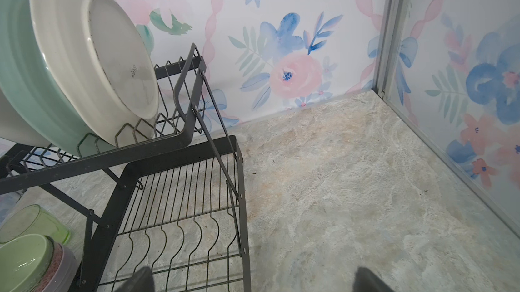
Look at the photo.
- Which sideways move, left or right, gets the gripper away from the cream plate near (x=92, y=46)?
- right
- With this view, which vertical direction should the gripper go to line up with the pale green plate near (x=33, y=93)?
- up
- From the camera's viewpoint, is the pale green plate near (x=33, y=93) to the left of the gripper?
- yes
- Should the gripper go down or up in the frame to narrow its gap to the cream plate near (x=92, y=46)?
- up
